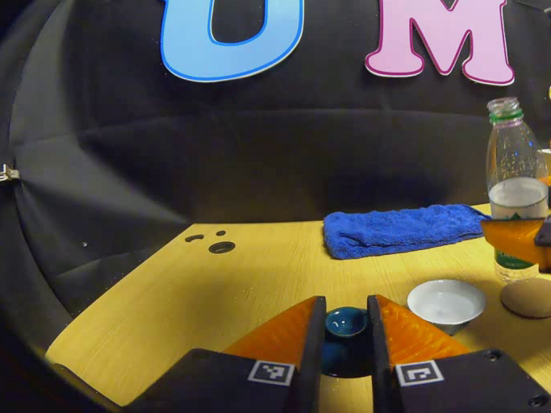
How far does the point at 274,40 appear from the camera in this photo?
13.78 inches

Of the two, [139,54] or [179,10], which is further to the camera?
[139,54]

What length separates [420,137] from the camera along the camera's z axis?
0.410 metres

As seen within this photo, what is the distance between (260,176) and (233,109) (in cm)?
15.6

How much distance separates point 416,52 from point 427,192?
0.327 m

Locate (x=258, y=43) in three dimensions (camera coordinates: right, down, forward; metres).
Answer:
(-0.047, -0.303, 0.355)

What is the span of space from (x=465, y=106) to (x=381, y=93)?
0.179m

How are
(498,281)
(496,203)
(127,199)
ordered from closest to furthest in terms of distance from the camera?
(496,203), (498,281), (127,199)

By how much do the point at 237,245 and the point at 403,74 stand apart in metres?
0.478

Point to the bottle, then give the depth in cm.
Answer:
(514,183), 13.6 cm

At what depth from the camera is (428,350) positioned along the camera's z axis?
7.5cm

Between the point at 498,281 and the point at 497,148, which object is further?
the point at 498,281

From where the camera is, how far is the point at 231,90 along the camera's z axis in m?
0.416

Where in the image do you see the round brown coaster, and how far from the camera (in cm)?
(533, 297), 17.2 cm

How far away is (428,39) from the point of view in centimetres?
30.7

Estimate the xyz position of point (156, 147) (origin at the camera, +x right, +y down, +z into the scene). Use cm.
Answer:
(-26.2, -13.1, 49.8)

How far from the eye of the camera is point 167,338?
251 millimetres

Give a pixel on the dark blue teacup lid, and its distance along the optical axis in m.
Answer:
(345, 324), 0.122 m

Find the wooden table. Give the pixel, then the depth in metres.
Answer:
(227,280), 0.381 metres

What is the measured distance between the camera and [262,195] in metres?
0.532

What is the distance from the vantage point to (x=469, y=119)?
14.56 inches
